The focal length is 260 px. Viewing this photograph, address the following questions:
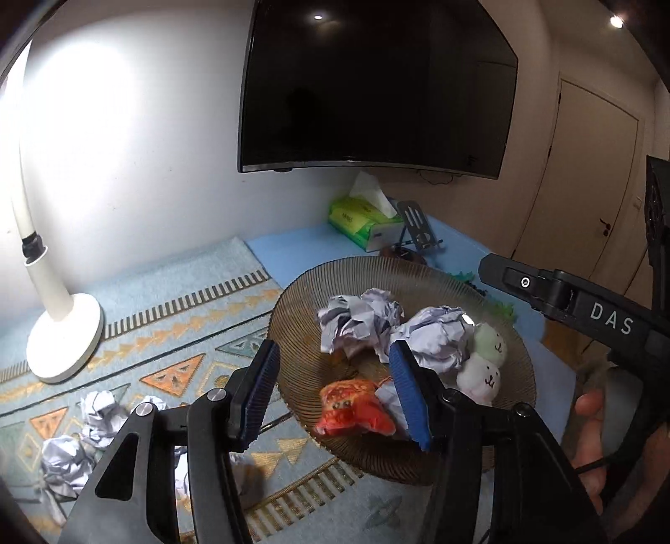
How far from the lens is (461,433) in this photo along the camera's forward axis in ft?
0.183

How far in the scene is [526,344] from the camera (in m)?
0.312

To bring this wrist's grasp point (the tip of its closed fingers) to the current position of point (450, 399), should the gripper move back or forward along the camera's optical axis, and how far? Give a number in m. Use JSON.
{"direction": "back", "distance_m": 0.059}

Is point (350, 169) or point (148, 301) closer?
point (148, 301)

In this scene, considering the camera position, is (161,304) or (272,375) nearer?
(272,375)

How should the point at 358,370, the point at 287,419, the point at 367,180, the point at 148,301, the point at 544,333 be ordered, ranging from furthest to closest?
the point at 367,180, the point at 544,333, the point at 148,301, the point at 358,370, the point at 287,419

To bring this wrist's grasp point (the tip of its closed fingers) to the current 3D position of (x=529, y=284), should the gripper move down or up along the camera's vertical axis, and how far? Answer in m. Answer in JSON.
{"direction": "up", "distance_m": 0.032}

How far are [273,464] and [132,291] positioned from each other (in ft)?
1.006

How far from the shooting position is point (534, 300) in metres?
0.097

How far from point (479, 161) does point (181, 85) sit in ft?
2.480

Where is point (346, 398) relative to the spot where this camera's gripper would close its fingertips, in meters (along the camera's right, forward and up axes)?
(0.010, 0.037, -0.050)

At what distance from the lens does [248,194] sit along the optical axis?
0.395 m

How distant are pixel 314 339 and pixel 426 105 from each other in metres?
0.445

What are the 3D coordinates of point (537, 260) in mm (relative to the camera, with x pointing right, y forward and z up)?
(1947, 1861, 174)

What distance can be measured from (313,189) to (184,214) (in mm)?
244

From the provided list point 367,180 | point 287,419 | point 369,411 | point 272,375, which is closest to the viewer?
point 272,375

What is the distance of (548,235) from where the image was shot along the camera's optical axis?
5.530 ft

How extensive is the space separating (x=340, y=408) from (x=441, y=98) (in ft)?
1.780

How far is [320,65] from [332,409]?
36.1 centimetres

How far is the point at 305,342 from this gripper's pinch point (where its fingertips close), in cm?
11.2

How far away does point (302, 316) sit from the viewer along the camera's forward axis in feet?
0.803

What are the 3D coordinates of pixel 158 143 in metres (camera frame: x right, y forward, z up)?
(-0.237, 0.255, 0.185)

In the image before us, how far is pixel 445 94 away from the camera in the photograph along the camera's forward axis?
0.383 metres

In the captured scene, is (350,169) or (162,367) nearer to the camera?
(162,367)

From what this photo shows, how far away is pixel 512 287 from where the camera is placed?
113 mm

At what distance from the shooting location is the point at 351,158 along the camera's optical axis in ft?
1.158

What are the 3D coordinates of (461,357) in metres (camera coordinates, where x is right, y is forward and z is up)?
(0.111, 0.194, -0.067)
